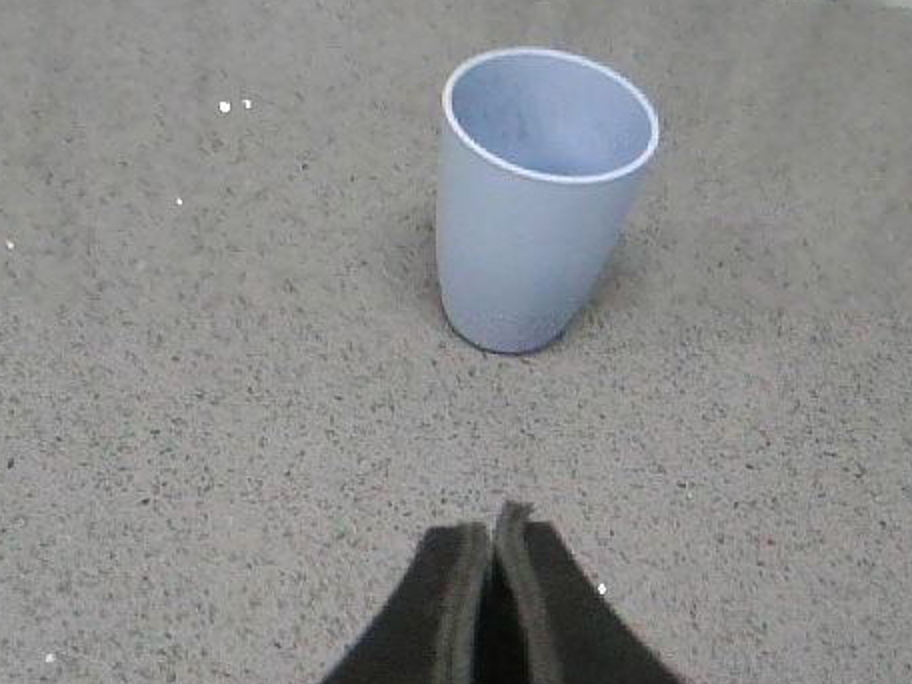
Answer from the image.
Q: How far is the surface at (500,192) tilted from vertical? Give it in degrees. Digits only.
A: 5
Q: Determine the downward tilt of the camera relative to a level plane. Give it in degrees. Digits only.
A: 48
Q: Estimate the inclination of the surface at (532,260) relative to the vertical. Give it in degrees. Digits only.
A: 7
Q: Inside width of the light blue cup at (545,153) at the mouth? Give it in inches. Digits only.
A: 3
